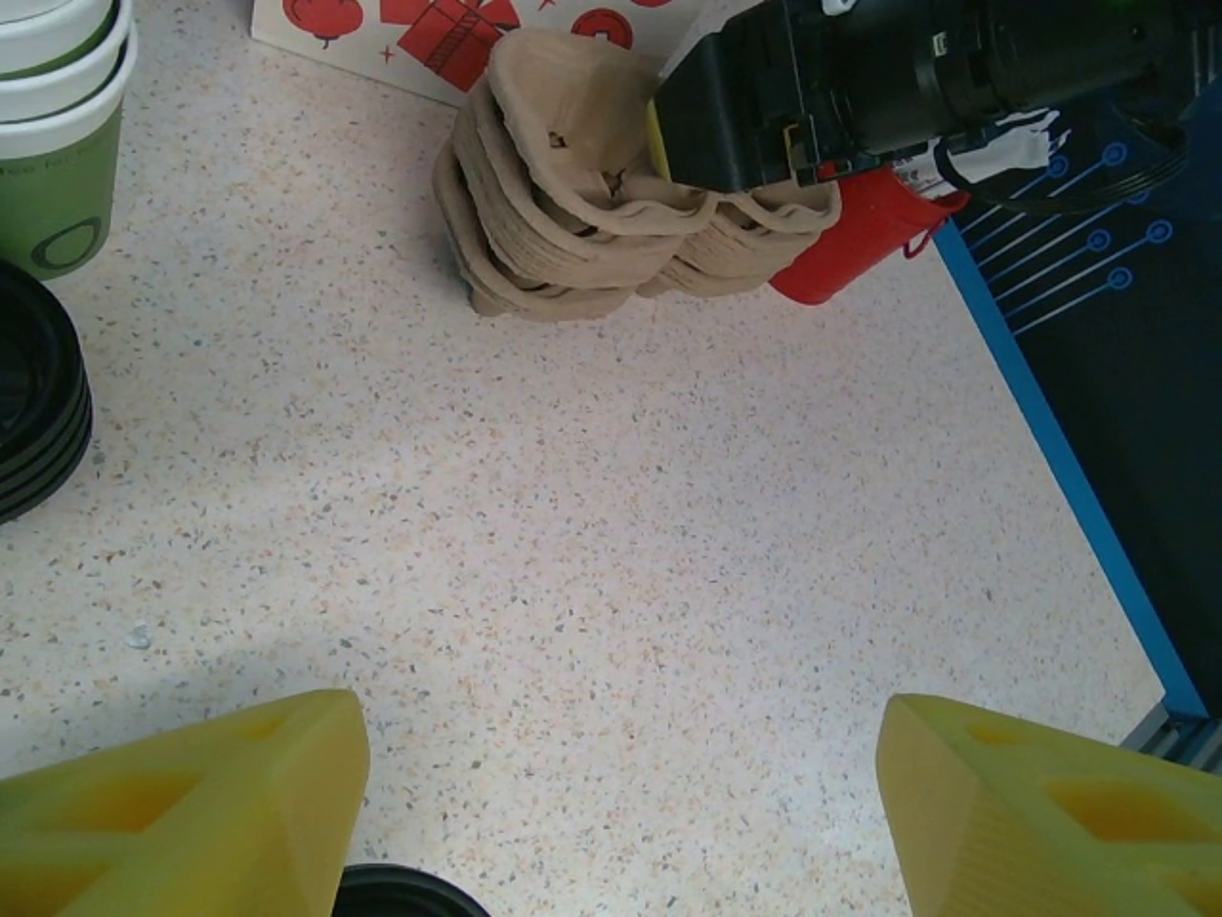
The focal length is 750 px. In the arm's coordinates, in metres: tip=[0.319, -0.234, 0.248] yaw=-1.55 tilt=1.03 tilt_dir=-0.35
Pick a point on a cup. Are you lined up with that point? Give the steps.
Cup: at (62, 157)
Going straight down, the gripper lands at: (304, 785)
Error right in the picture: about -0.118 m
Error up in the picture: about 0.173 m
Picture right, in the arm's axes = (cos(yaw), sin(yaw)) = (cos(-1.55), sin(-1.55)) = (0.021, -1.000)
Picture up, in the arm's axes = (-sin(yaw), cos(yaw)) = (1.000, 0.021)
Move = error right * picture right + error up * picture up = -0.118 * (0.021, -1.000) + 0.173 * (1.000, 0.021) = (0.171, 0.122) m
New position = tip + move = (0.319, -0.234) + (0.171, 0.122) = (0.490, -0.112) m
Length of the move = sqrt(0.171^2 + 0.122^2) = 0.210 m
Lined up (within 0.02 m)? 0.210 >= 0.02, so no
